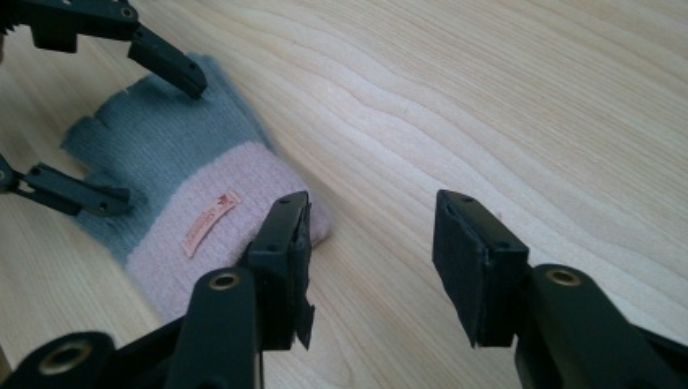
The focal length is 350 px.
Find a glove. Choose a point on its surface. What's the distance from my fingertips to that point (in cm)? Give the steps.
Where the fingertips would meet: at (371, 214), depth ≈ 11.2 cm
Glove: at (171, 146), depth ≈ 20.2 cm
Forward = object depth − fingertip depth = 20.2 − 11.2 = 9.0 cm
Right of the fingertips ≈ -10.8 cm
Down from the fingertips ≈ -3.4 cm
Total distance = √(forward² + right² + down²) = √(9.0² + (-10.8)² + (-3.4)²) = 14.5 cm
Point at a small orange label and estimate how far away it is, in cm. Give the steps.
Position in the image: (227, 200)
Edge pixels: (184, 248), (234, 192)
Apparent size = √((234 − 184)² + (248 − 192)²) = 75 px
Real size ≈ 3.3 cm
Distance from the camera = focal length × real size ÷ apparent size = 350 × 3.3 ÷ 75 = 15.4 cm
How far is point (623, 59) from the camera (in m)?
0.19
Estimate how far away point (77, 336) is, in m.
0.06
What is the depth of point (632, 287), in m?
0.15
